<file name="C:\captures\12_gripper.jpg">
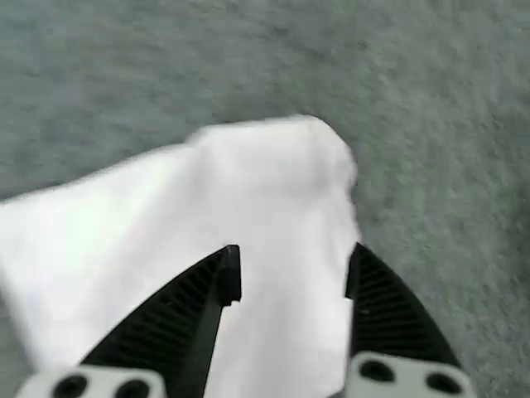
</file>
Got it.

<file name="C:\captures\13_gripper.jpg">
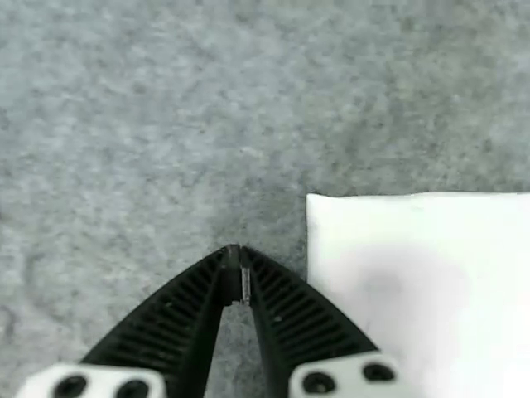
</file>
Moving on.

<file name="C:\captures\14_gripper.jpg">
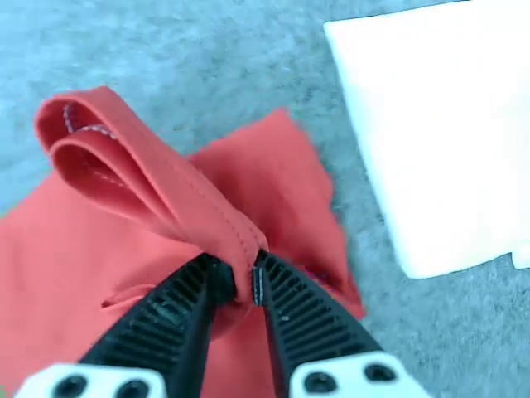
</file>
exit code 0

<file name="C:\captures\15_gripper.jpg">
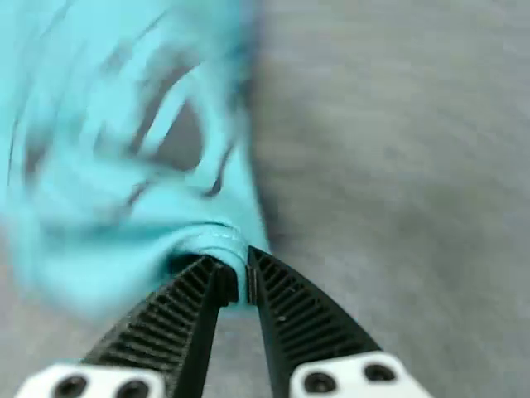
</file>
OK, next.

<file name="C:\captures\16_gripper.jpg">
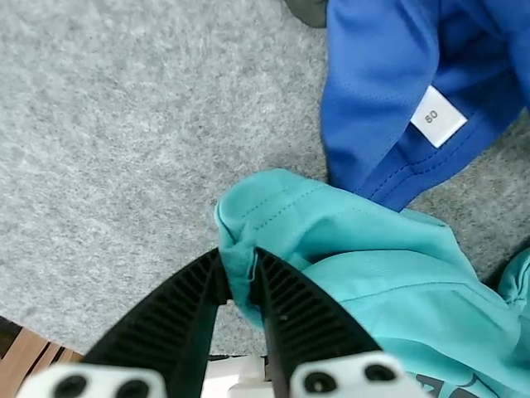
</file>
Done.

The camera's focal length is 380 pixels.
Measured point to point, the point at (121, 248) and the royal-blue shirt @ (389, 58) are 0.152 m apart.
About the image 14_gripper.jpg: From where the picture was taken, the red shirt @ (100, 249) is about 0.173 m away.
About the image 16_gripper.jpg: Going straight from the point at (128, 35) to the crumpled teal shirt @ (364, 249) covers 0.127 m.
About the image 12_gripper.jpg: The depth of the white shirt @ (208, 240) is 0.201 m.
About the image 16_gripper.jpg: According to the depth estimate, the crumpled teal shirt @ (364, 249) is 0.161 m from the camera.
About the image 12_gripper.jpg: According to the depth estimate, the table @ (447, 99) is 0.252 m from the camera.
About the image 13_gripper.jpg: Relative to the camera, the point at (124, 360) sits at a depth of 0.081 m.
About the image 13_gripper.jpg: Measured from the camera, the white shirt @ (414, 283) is 0.130 m away.
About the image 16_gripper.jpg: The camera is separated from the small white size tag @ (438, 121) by 0.138 m.
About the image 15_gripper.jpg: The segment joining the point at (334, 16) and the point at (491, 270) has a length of 0.231 m.
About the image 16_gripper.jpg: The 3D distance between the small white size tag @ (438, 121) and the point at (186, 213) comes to 0.116 m.
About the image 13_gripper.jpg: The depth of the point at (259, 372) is 0.132 m.
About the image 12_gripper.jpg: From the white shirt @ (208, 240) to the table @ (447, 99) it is 0.184 m.
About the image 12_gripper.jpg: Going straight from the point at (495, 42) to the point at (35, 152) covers 0.308 m.
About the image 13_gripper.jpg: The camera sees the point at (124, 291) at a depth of 0.121 m.
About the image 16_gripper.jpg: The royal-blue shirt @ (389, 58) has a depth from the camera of 0.134 m.
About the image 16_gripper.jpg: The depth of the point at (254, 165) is 0.172 m.
